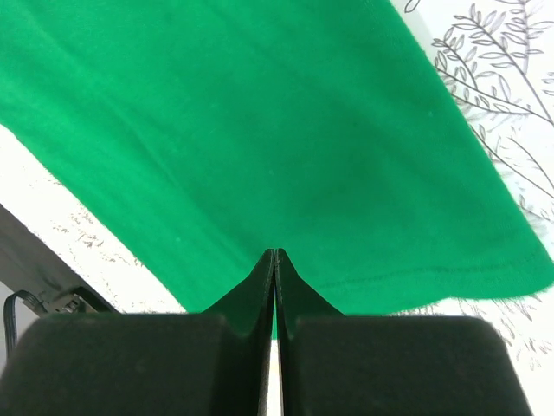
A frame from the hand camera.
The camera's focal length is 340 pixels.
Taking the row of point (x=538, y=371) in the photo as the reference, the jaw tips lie above it.
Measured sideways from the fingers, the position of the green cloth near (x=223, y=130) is 24 millimetres to the left.
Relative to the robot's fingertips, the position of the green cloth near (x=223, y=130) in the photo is higher.
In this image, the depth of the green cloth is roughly 160 millimetres.
